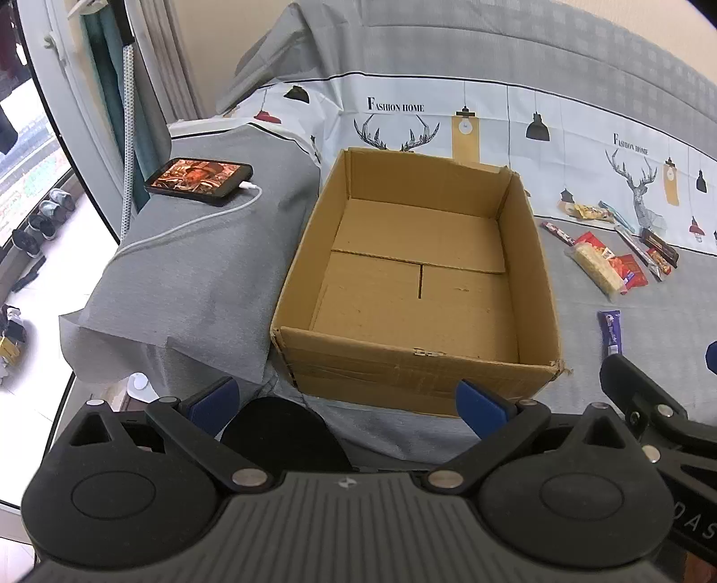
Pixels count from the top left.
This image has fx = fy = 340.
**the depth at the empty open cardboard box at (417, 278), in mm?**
458 mm

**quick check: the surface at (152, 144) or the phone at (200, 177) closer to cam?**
the phone at (200, 177)

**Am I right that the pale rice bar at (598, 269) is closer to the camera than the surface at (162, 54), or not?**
yes

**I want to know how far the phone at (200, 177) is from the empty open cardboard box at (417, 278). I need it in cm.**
32.9 cm

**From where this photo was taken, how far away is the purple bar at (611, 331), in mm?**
401 mm

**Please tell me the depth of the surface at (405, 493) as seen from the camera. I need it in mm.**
55 mm

